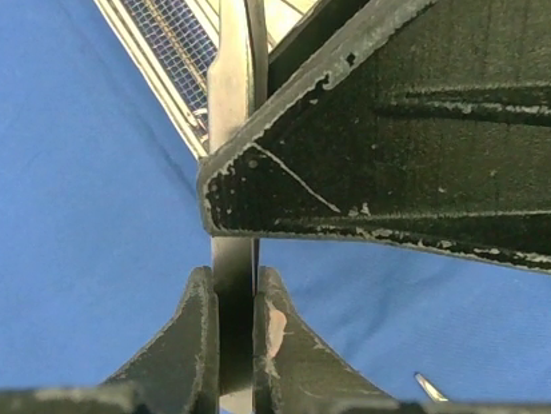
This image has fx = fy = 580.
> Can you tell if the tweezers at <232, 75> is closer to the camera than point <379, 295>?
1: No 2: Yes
2
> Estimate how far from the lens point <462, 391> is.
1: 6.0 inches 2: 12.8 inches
2
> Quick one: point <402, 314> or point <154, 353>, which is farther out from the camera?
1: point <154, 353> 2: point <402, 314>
2
